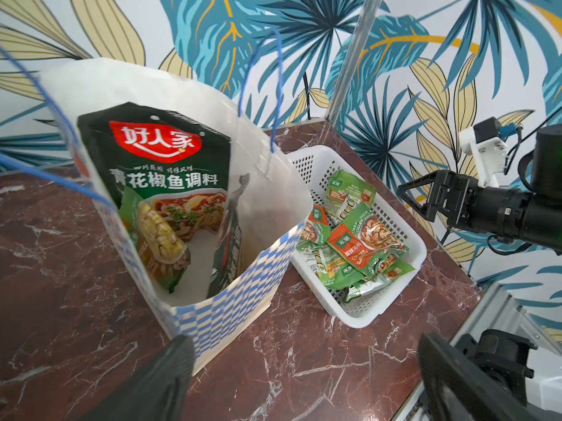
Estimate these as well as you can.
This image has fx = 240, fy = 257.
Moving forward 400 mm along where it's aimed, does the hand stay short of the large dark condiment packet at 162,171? nope
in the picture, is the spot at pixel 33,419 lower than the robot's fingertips yep
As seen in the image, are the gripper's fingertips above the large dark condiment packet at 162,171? nope
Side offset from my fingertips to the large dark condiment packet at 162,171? 21.5 cm to the left
